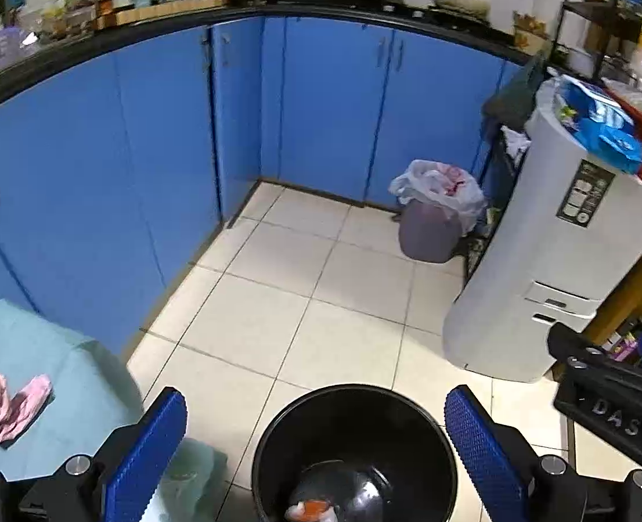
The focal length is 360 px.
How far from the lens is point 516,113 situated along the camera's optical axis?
918 millimetres

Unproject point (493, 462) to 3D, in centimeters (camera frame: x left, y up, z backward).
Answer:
(-4.4, -4.9, -7.2)

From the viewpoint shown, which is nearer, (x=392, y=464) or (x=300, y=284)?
(x=392, y=464)

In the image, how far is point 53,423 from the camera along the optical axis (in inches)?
7.36

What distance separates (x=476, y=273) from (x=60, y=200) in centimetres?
97.6

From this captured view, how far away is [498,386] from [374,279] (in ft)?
1.751

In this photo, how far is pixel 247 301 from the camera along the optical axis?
1060mm

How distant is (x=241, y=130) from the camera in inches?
47.08

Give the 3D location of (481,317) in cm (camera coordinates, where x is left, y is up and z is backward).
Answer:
(-41.2, -13.6, -84.7)

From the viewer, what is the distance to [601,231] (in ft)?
1.829

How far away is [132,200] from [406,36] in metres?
0.951

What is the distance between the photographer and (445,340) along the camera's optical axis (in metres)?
0.992

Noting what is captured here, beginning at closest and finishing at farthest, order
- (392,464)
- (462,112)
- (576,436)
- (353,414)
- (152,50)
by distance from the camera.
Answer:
(353,414)
(392,464)
(152,50)
(576,436)
(462,112)

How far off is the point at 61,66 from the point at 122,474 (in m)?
0.667

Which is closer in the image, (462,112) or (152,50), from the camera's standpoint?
(152,50)

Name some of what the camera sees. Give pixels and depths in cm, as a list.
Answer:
- orange-and-white wrapper (312, 511): 45.3 cm
- white appliance (560, 241): 61.3 cm
- black bin (354, 479): 50.8 cm
- crumpled pink scrap (14, 406): 17.8 cm
- light green cloth (26, 345): 23.1 cm
- lined grey bin (429, 229): 117.0 cm

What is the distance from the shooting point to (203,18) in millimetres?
755

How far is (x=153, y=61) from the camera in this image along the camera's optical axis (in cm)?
65.7
